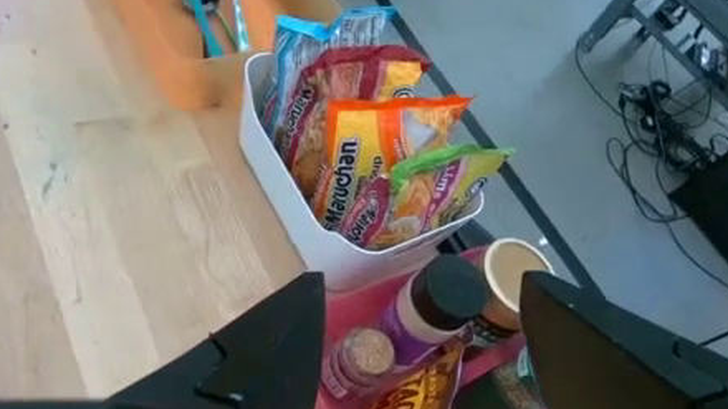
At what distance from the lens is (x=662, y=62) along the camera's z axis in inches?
115.09

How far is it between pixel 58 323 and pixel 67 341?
0.046 ft

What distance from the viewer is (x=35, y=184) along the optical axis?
391mm

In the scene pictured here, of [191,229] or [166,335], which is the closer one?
[166,335]

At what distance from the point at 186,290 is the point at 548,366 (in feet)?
1.11

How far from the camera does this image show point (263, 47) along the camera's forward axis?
1.829 ft

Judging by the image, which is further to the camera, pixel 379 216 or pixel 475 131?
pixel 475 131

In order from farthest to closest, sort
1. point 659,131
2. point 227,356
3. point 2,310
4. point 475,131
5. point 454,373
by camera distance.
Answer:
point 659,131, point 475,131, point 2,310, point 454,373, point 227,356

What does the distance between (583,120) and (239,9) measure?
2.06m

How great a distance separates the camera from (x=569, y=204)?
1.96 meters

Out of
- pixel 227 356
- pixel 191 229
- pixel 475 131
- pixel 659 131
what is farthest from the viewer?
pixel 659 131

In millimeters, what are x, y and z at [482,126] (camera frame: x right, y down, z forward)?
(453, -297, 2032)

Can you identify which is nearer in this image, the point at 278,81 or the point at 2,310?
the point at 2,310

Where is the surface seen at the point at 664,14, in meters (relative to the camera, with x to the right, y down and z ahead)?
(1.504, -0.953, 2.628)

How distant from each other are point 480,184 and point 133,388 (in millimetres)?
362

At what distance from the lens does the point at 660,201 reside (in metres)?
2.19

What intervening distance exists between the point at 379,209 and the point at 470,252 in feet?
0.33

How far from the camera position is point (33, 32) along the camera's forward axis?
46.5 centimetres

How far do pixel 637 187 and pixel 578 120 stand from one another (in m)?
0.38

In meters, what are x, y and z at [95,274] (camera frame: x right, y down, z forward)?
(-0.186, 0.048, 0.372)

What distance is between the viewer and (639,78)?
2718mm

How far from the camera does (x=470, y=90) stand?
6.997ft

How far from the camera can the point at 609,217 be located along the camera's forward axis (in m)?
2.00
